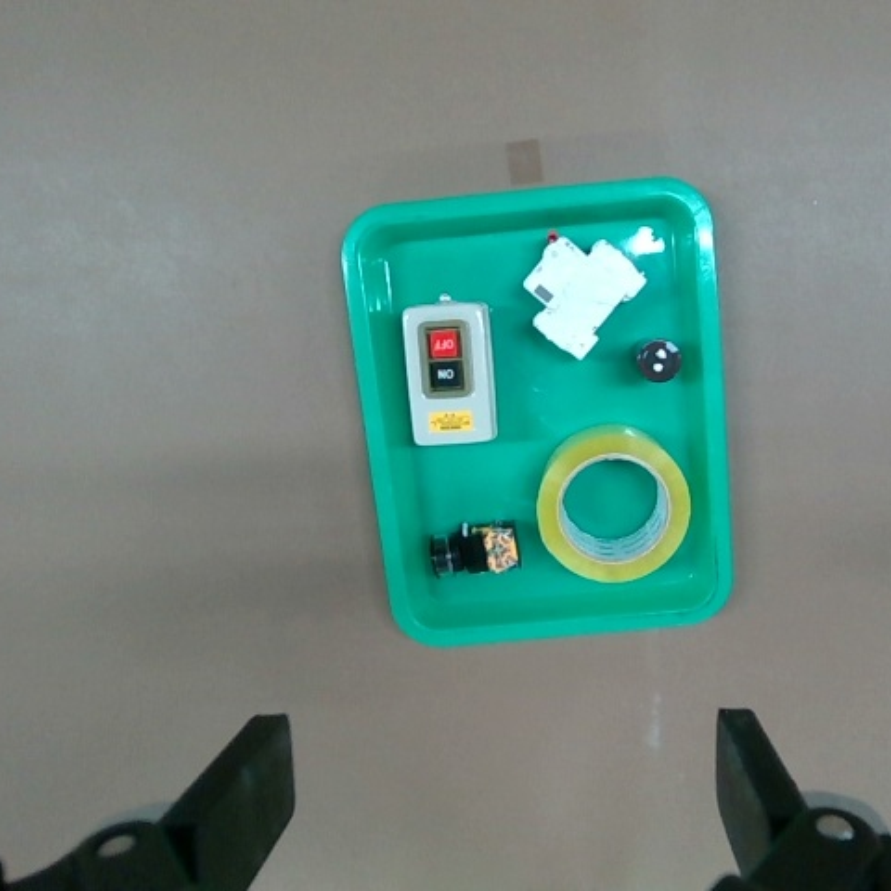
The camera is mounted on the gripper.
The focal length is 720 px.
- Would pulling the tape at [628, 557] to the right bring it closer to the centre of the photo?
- No
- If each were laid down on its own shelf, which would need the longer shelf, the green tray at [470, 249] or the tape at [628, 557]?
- The green tray
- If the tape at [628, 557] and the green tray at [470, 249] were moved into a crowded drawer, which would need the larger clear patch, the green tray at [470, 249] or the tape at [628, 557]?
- The green tray
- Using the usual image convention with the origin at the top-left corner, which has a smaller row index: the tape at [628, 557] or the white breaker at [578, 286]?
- The white breaker
